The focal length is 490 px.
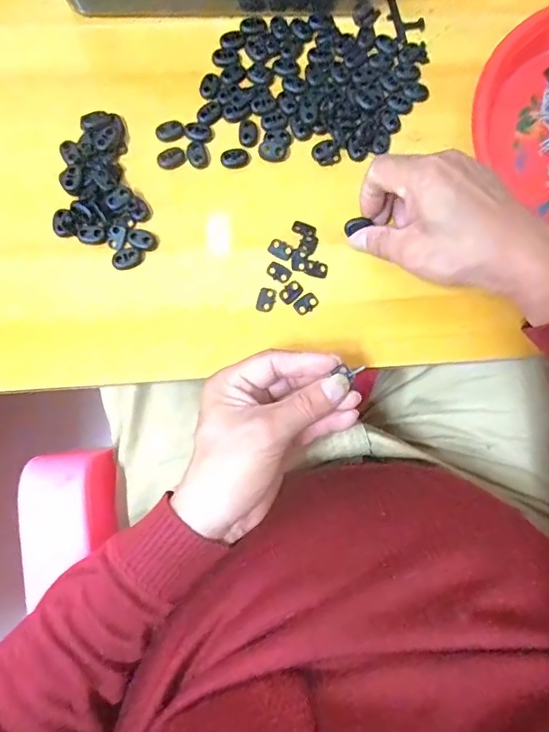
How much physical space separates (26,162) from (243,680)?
1.240ft

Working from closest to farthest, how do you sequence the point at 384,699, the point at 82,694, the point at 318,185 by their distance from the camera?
1. the point at 384,699
2. the point at 82,694
3. the point at 318,185

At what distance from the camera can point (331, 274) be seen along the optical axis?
37.3 cm

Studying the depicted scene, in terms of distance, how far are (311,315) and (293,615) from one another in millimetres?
204

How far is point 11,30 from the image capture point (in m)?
0.390

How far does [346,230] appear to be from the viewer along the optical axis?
375 millimetres

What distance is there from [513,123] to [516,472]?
287mm

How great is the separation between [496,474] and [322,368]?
0.202 m

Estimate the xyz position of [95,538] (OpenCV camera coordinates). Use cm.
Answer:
(-12.4, 12.0, 33.7)

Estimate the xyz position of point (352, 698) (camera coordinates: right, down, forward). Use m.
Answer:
(0.034, 0.145, 0.212)

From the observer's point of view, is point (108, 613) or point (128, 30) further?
point (128, 30)

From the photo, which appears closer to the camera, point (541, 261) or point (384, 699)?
point (384, 699)

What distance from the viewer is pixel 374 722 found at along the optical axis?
203 mm

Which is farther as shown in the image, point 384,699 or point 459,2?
point 459,2

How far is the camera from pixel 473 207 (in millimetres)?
296

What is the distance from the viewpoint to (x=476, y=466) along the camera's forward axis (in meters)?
0.414

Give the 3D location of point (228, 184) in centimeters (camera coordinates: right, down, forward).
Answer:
(-3.6, -14.2, 38.0)

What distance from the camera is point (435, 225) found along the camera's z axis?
12.00 inches

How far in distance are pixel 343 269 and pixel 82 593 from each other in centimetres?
28.2

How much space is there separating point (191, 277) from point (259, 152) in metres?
0.114

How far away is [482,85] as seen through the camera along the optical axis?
37.6cm

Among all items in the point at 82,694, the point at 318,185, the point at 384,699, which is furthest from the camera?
the point at 318,185

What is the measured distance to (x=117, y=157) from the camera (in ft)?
1.241
